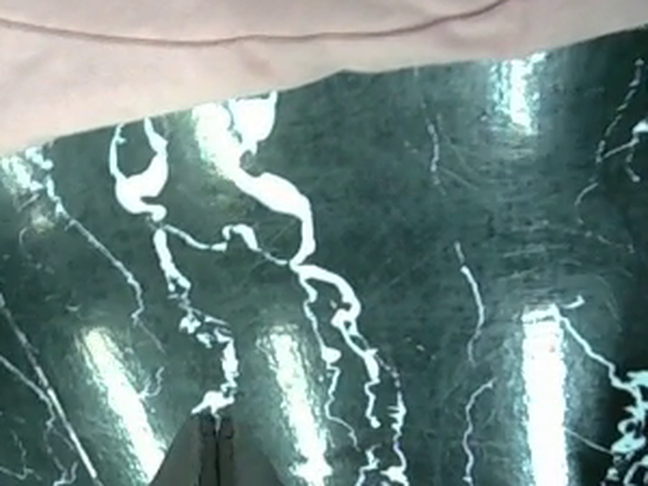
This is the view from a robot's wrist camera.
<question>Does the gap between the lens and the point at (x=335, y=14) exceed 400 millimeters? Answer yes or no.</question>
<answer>no</answer>
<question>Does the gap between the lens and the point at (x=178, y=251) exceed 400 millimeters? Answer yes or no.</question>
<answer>no</answer>
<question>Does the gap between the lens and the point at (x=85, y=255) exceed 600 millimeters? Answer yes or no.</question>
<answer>no</answer>
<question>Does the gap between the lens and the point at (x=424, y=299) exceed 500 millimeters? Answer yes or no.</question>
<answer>no</answer>
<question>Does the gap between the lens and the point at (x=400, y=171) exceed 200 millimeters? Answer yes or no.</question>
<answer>yes</answer>
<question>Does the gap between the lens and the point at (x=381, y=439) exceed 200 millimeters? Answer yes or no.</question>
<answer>yes</answer>
